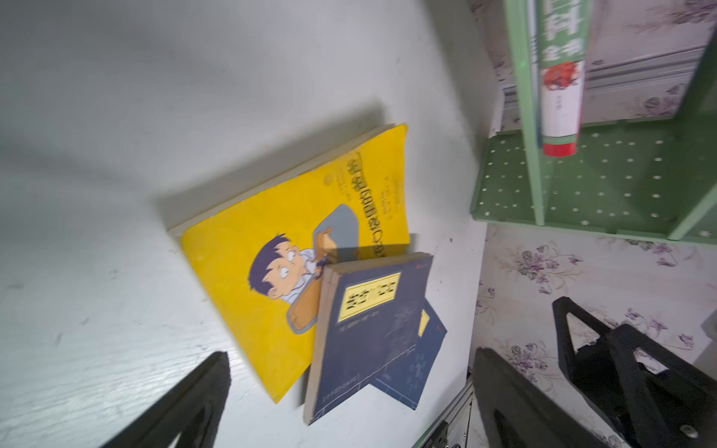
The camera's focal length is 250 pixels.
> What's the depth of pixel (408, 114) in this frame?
310 mm.
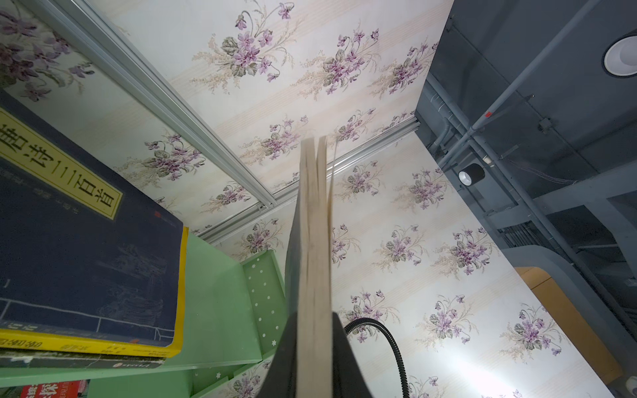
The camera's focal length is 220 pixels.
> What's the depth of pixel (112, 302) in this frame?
173 mm.
